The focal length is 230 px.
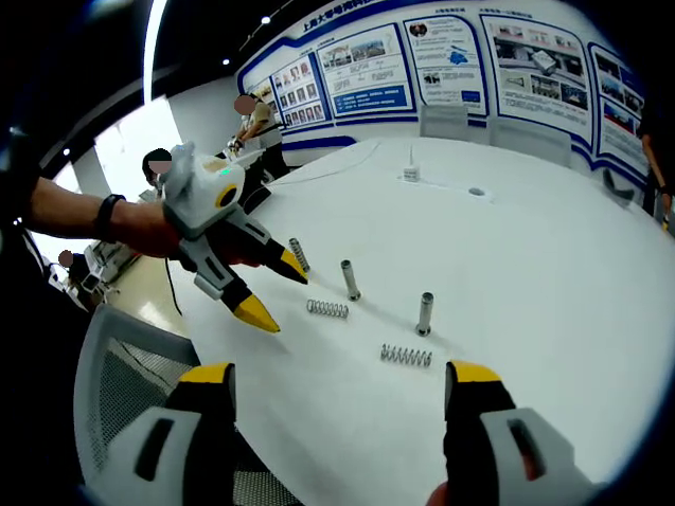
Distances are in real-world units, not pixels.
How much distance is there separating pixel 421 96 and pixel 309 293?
2305 millimetres

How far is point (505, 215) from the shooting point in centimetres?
34.2

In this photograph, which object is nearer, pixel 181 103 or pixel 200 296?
pixel 200 296

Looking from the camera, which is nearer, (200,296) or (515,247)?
(515,247)

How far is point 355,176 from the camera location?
0.64 metres

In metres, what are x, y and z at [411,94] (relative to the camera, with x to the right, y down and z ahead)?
(0.737, -1.614, 1.751)

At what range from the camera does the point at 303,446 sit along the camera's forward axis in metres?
0.15

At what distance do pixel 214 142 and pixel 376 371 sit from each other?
483.3 cm

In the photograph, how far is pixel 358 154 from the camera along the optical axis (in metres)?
0.86

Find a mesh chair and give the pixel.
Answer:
[116, 381]

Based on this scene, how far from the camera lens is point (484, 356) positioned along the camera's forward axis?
0.569ft

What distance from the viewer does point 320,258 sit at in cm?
36.3

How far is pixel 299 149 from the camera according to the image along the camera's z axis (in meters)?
3.50

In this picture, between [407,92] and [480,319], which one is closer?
[480,319]

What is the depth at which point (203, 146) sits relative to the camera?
3.47 m

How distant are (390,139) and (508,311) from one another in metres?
1.06

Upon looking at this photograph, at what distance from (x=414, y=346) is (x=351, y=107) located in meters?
2.86

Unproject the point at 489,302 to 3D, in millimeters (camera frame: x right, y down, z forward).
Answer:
(184, 58, 221)
